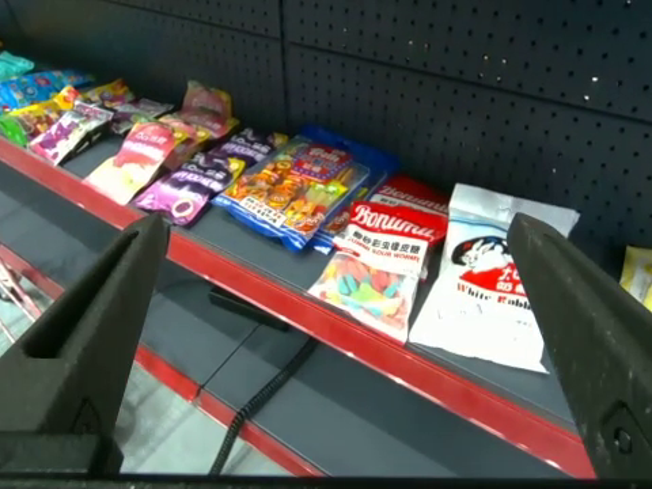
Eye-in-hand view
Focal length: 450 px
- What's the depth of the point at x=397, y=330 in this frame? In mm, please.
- About 495 mm.
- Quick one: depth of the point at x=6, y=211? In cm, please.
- About 121.4 cm.
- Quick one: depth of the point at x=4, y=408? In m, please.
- About 0.066 m.
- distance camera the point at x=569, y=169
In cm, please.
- About 57.6 cm.
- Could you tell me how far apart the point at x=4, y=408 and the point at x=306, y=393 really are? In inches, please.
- About 33.4 in.
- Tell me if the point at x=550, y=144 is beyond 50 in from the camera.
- No.
